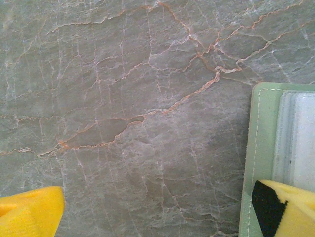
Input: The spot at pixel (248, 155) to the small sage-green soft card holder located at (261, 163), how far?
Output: 0.7 cm
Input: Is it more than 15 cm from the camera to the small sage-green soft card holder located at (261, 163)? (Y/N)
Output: N
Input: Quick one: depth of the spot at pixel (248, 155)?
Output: 10.4 cm
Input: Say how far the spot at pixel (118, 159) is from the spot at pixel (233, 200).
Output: 7.4 cm
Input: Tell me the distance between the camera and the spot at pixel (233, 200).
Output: 10.4 cm
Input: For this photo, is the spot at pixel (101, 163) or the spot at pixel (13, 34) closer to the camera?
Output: the spot at pixel (101, 163)
